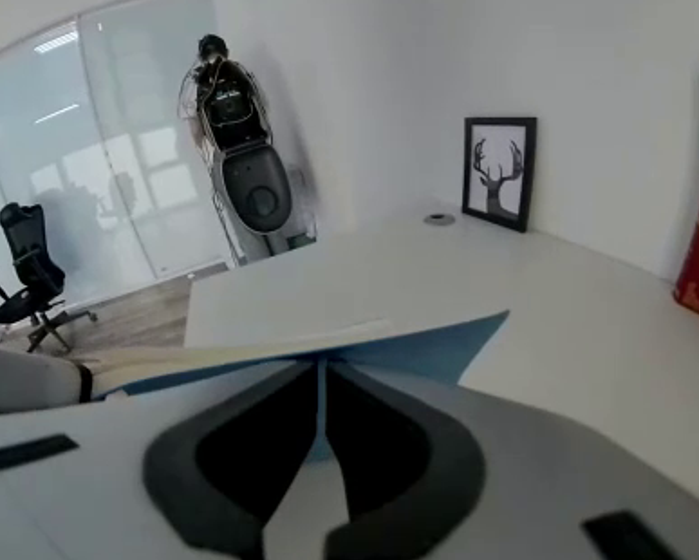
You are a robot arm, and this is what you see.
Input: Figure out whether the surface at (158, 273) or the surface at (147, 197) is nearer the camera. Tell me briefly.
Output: The surface at (147, 197), it seems.
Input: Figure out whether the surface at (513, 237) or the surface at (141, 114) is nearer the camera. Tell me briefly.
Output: The surface at (513, 237), it seems.
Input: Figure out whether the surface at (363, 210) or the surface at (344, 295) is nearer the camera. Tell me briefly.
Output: The surface at (344, 295), it seems.
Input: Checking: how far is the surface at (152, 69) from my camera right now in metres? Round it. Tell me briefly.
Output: Roughly 1.4 m.
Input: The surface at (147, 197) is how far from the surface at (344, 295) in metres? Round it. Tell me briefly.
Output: Around 2.2 m, point to point.
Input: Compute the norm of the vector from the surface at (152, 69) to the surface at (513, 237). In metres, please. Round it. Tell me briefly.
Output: approx 2.5 m
